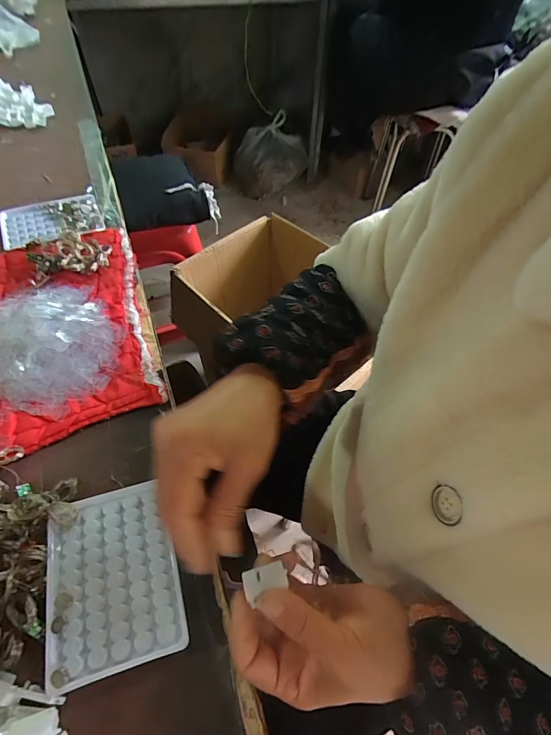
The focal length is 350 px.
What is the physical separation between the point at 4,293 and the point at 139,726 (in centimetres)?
47.7

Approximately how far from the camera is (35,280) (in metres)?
0.465

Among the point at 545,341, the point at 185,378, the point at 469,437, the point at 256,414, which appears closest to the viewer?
the point at 545,341

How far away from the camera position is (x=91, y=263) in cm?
49.1

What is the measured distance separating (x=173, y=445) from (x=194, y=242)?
3.241 feet

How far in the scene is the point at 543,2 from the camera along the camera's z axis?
1.486 meters

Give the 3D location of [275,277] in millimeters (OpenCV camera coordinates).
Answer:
(1, -277, 1183)

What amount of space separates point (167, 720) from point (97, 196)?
65.3 cm

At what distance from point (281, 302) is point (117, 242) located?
336 millimetres

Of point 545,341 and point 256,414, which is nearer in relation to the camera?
point 545,341

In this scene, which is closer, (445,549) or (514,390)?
(514,390)

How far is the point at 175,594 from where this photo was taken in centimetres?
25.6

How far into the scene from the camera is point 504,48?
1280 mm

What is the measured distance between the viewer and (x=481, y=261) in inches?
8.30

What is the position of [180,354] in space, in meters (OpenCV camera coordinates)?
(-0.345, -0.034, 1.325)

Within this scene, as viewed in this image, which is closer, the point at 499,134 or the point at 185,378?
the point at 499,134

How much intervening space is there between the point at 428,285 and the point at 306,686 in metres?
0.261

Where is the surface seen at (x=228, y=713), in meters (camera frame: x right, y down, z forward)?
(-0.034, 0.248, 0.225)

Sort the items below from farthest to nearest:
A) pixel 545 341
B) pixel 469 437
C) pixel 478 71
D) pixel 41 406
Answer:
1. pixel 478 71
2. pixel 41 406
3. pixel 469 437
4. pixel 545 341

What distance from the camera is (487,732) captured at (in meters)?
0.177

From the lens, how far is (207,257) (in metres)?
0.890

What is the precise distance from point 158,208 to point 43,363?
69.2cm

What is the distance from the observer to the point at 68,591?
0.835 feet
